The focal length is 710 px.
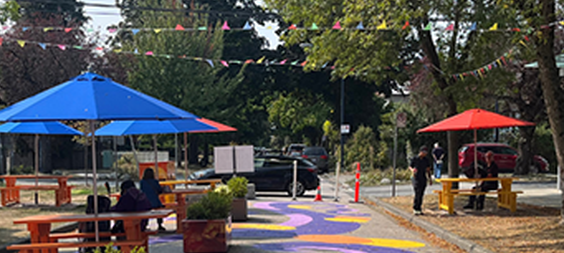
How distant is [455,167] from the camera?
20.3m

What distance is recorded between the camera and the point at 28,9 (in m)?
52.1

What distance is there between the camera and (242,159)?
19.9 m

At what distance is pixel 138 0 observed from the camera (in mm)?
53397

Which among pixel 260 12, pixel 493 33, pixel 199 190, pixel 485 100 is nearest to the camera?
pixel 199 190

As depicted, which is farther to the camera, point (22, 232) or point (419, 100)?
point (419, 100)

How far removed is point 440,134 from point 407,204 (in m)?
24.0

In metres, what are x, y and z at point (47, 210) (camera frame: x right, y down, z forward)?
(-5.94, 2.13, 17.82)

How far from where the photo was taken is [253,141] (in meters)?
53.9

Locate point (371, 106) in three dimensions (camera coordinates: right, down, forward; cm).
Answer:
(714, -162, 5784)

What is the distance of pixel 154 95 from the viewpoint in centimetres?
4158

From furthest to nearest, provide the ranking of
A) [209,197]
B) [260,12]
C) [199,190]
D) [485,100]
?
[260,12]
[485,100]
[199,190]
[209,197]

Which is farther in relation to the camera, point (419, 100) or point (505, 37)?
point (419, 100)

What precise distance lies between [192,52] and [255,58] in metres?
10.5

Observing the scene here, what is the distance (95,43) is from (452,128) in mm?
29489

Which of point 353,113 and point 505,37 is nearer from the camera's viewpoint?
point 505,37

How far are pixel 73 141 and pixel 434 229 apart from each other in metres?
35.9

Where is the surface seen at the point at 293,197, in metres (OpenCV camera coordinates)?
(0.38, 2.42, 24.62)

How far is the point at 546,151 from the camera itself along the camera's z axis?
42.8 m

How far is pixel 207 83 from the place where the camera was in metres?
42.5

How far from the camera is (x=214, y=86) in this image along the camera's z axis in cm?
4315

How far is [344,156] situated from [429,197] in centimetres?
2365

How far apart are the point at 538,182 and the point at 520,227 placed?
60.4 ft
